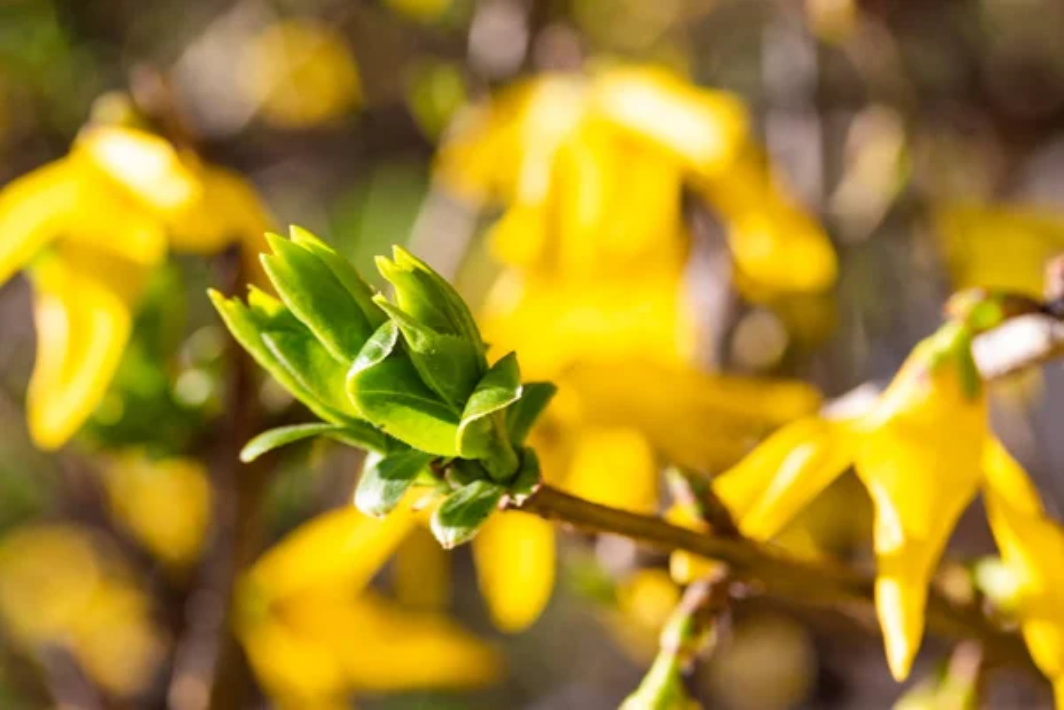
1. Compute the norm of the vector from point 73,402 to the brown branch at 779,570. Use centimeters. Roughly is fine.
6 centimeters
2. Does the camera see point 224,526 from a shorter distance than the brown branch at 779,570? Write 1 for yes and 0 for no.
0
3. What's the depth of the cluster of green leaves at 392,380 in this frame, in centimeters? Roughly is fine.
Its depth is about 11 centimeters.
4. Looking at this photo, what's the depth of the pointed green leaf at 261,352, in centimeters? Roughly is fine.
I'd say 12 centimeters.
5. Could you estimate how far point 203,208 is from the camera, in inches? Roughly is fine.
The depth is 6 inches.
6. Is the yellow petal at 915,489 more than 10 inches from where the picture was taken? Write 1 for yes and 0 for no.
0
